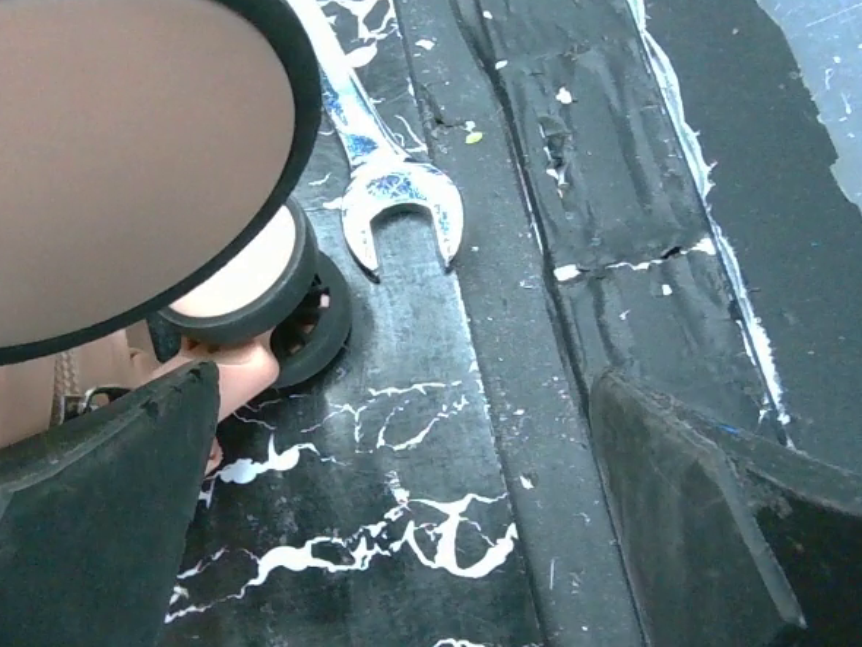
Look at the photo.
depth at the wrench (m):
0.245
